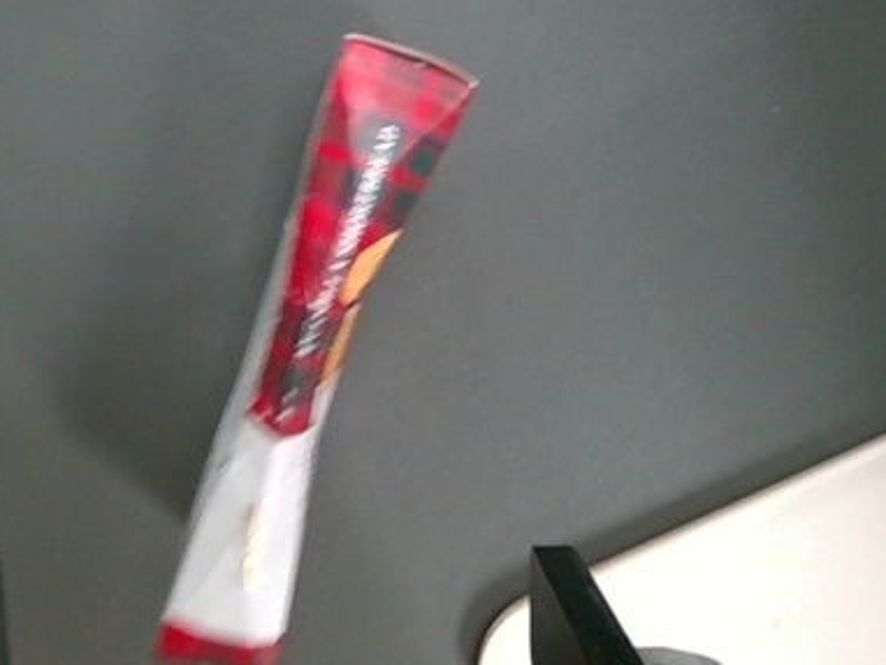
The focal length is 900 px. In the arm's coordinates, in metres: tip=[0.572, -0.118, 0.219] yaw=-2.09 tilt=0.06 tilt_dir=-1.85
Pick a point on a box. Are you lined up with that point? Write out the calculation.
Box: pixel (335, 283)
Spot straight below the gripper: (262, 389)
Offset right in the picture ≈ 0.022 m
Offset up in the picture ≈ 0.032 m
Picture right, in the arm's axes = (cos(yaw), sin(yaw)) = (cos(-2.09), sin(-2.09)) = (-0.496, -0.868)
Picture up, in the arm's axes = (-sin(yaw), cos(yaw)) = (0.868, -0.496)
Move = offset right × picture right + offset up × picture up = 0.022 × (-0.496, -0.868) + 0.032 × (0.868, -0.496) = (0.017, -0.035) m
New position = tip + move = (0.572, -0.118) + (0.017, -0.035) = (0.589, -0.153) m
Length of the move = √(0.017² + (-0.035)²) = 0.039 m
Lined up (within 0.02 m)? 0.039 ≥ 0.02, so no
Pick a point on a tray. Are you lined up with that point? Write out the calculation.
Tray: pixel (829, 594)
Spot straight below the gripper: (262, 389)
Offset right in the picture ≈ 0.256 m
Offset up in the picture ≈ -0.137 m
Picture right, in the arm's axes = (cos(yaw), sin(yaw)) = (cos(-2.09), sin(-2.09)) = (-0.496, -0.868)
Picture up, in the arm's axes = (-sin(yaw), cos(yaw)) = (0.868, -0.496)
Move = offset right × picture right + offset up × picture up = 0.256 × (-0.496, -0.868) + (-0.137) × (0.868, -0.496) = (-0.246, -0.154) m
New position = tip + move = (0.572, -0.118) + (-0.246, -0.154) = (0.326, -0.272) m
Length of the move = √((-0.246)² + (-0.154)²) = 0.290 m
Lined up (within 0.02 m)? 0.290 ≥ 0.02, so no
